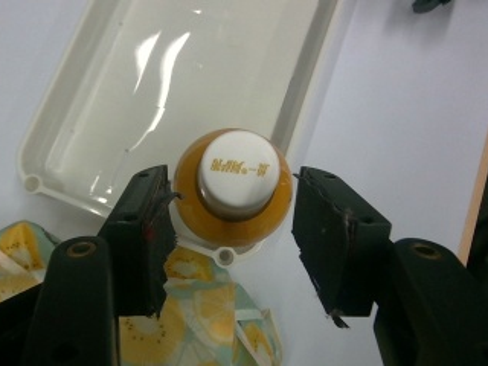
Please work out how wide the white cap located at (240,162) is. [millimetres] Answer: about 24 millimetres
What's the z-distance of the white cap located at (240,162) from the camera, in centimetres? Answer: about 9.9 centimetres
